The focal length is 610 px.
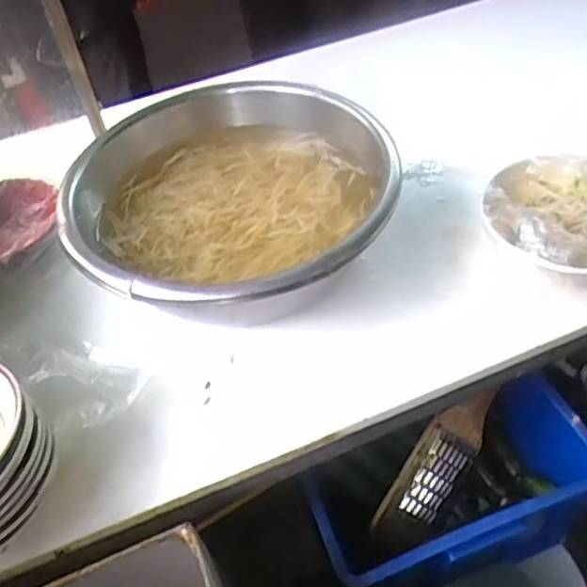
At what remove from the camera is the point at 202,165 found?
833 mm

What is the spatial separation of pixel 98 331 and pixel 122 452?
0.158 metres

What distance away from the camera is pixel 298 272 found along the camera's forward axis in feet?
1.956

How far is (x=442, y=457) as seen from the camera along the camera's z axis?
31.61 inches

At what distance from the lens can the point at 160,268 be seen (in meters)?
0.721

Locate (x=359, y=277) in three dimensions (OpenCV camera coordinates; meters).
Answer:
(0.082, -0.019, 0.762)

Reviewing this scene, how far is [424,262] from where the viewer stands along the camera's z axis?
76.7cm

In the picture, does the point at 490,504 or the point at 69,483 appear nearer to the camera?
the point at 69,483

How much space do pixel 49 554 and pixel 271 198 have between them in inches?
18.10

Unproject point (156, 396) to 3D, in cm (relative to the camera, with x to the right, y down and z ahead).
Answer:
(-14.5, 10.9, 65.1)

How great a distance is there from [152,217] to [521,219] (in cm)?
43.2

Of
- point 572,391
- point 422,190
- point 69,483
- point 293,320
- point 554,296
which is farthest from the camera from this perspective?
point 572,391

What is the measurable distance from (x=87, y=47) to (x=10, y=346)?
1.203m

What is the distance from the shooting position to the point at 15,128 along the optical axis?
2.262 meters

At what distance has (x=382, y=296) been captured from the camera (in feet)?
2.518

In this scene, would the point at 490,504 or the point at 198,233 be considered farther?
the point at 490,504

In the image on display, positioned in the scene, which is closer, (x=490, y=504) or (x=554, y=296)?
(x=554, y=296)

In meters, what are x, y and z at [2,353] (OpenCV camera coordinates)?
(-0.324, 0.067, 0.685)

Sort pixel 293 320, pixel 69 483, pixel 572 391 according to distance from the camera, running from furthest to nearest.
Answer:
1. pixel 572 391
2. pixel 293 320
3. pixel 69 483

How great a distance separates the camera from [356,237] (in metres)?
0.639

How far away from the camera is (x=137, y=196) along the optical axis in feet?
2.623

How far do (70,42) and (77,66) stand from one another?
38 millimetres

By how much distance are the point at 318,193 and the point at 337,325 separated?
0.541 feet
